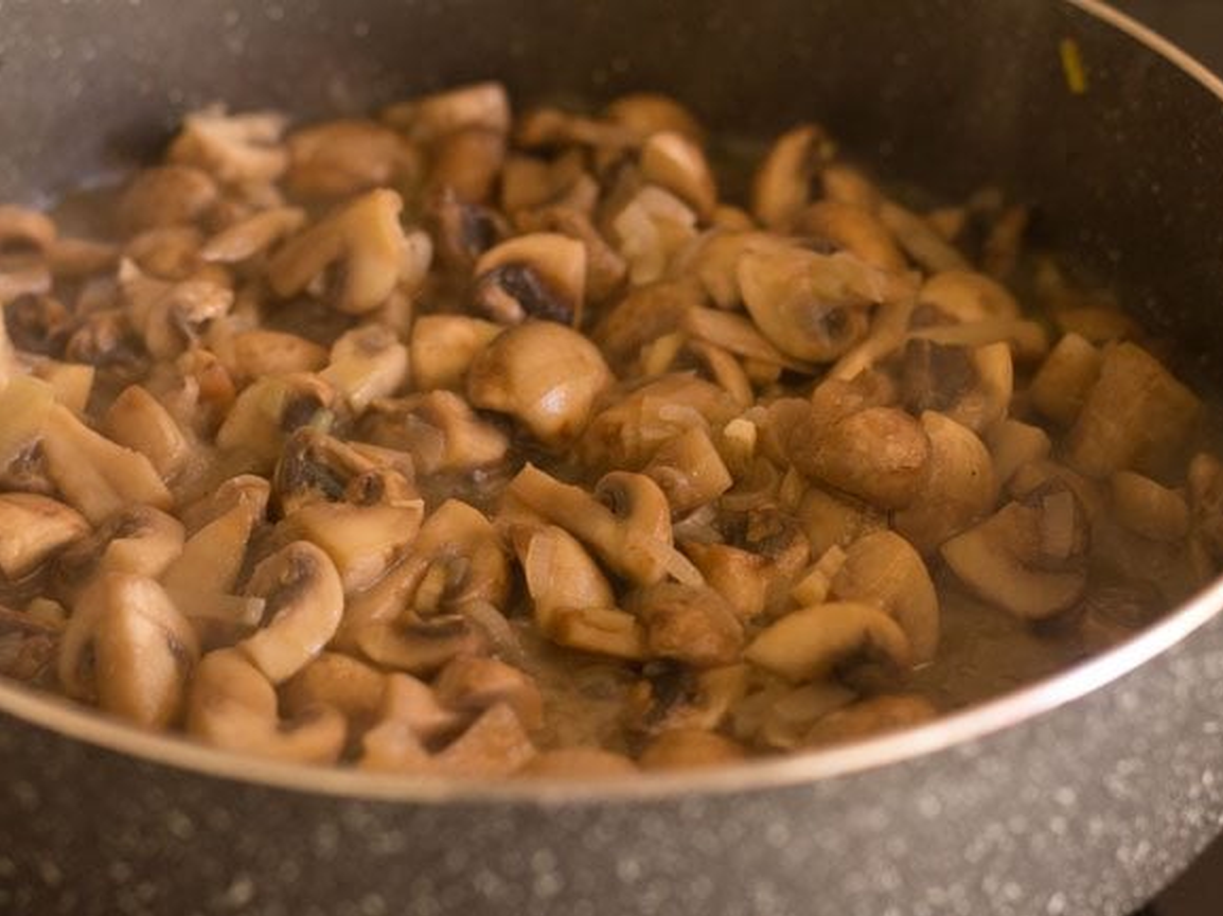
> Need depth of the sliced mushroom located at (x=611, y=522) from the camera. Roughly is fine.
Close to 48 cm.
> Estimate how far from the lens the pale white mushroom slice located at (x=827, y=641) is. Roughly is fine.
It's 45 cm away.
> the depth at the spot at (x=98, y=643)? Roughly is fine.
44 cm from the camera.
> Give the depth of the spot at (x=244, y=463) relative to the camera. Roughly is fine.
Its depth is about 51 cm.
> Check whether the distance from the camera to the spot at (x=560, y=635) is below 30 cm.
no
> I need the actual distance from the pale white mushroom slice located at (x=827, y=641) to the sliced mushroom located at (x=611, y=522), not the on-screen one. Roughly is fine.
About 5 cm.
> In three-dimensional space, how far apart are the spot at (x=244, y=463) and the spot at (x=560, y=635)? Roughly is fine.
About 8 cm, straight-line.
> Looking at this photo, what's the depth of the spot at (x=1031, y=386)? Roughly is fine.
Roughly 54 cm.
